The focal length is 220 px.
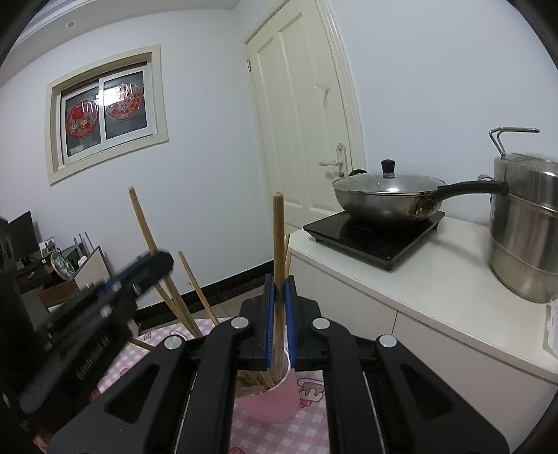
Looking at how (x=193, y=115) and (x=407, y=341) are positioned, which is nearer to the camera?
(x=407, y=341)

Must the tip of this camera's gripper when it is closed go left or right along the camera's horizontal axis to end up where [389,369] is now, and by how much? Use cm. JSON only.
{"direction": "right", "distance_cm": 3.6}

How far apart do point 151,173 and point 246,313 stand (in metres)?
1.546

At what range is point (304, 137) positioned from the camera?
1121 mm

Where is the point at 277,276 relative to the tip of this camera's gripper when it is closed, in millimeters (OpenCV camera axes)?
(-1, -10, -14)

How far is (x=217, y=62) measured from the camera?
1.290 m

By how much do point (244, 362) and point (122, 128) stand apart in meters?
1.760

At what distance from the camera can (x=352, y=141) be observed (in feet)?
2.779

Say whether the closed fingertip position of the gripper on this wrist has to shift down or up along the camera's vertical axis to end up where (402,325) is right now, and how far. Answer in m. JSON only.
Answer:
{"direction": "down", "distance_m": 0.131}

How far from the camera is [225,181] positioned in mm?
1567

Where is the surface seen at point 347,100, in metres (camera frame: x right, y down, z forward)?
(0.299, -0.547, 0.781)

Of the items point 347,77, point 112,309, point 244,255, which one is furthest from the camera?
point 244,255

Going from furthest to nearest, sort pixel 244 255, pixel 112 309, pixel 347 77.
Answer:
pixel 244 255, pixel 347 77, pixel 112 309

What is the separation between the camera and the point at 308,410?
0.214 meters

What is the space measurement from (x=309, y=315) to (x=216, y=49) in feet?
6.411

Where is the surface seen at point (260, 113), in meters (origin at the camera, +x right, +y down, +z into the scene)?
(-0.129, -0.844, 1.441)

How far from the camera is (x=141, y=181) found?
127.4 cm

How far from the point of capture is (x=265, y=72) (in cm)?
120.0

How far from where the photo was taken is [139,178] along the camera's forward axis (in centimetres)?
126.3

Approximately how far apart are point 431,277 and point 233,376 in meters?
0.416

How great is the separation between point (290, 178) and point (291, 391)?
1299 millimetres

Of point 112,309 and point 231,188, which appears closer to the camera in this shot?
point 112,309

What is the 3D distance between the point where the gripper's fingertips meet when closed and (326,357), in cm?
6.6

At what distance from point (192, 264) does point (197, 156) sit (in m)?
0.817

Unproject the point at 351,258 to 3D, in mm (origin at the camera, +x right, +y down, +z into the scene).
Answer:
(165, 69, 461)

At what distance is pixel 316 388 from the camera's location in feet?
0.816

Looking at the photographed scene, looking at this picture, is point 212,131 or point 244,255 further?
point 244,255
